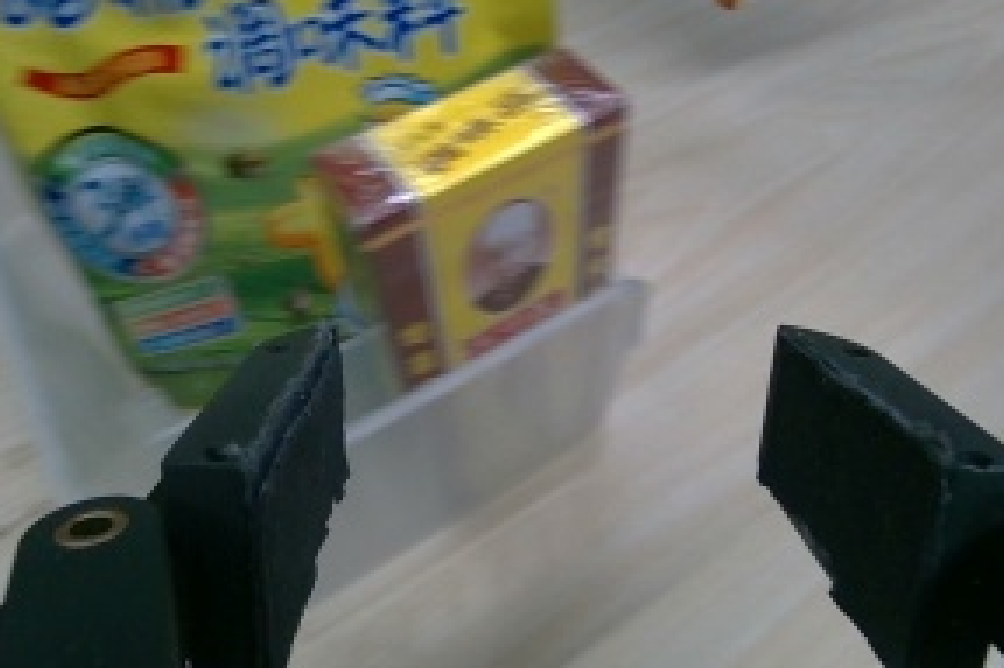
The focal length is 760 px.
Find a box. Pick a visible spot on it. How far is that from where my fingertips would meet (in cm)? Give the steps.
Where the fingertips would meet: pixel (555, 382), depth ≈ 11.4 cm
Box: pixel (470, 190), depth ≈ 14.3 cm
Forward = object depth - fingertip depth = 14.3 - 11.4 = 2.9 cm
Right of the fingertips ≈ -1.3 cm
Down from the fingertips ≈ -3.4 cm
Distance = √(forward² + right² + down²) = √(2.9² + (-1.3)² + (-3.4)²) = 4.7 cm
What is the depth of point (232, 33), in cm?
17.2
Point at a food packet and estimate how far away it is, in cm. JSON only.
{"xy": [176, 43], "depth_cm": 17.2}
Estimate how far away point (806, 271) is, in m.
0.29
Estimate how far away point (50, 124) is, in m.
0.18
